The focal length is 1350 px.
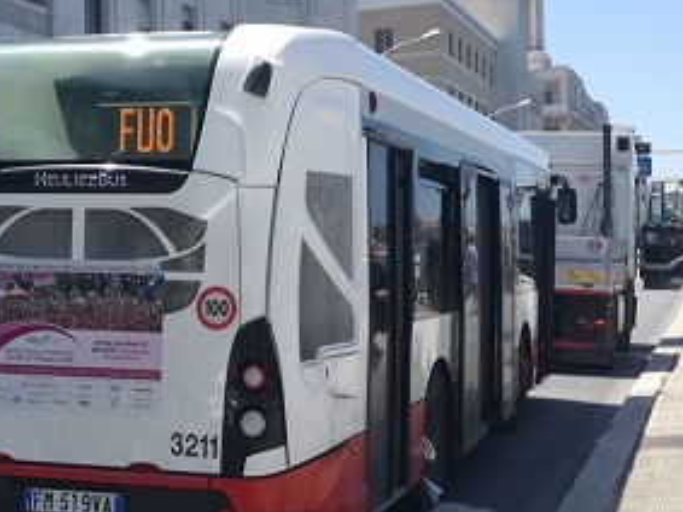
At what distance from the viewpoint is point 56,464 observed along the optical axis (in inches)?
263

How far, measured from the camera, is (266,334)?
637cm

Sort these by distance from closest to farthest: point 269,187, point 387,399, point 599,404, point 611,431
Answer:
point 269,187 → point 387,399 → point 611,431 → point 599,404

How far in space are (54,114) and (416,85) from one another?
2703 millimetres

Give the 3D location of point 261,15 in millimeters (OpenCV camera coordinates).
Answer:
(-3343, -10072, 56114)

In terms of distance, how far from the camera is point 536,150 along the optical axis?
13.8 m

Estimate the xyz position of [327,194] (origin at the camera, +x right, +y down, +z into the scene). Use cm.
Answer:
(-8, -32, 689)

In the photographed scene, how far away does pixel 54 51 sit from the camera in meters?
6.90

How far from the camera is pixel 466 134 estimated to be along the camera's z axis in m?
10.2

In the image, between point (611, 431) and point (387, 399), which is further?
point (611, 431)

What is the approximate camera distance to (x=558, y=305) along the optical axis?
1821 cm

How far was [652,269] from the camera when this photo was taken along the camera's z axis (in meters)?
49.1

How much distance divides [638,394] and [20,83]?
10.7 metres

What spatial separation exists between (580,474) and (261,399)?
15.8ft

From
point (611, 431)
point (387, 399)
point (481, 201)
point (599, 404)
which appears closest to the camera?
point (387, 399)

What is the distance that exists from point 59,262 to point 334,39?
5.93ft

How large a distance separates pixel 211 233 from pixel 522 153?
6820 millimetres

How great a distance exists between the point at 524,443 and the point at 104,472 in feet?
22.6

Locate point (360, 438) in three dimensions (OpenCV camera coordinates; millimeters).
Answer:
(103, 985, 7333)

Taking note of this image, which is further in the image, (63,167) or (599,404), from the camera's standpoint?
(599,404)

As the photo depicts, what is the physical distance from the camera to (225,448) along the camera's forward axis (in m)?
6.41

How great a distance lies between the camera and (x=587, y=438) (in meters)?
13.2
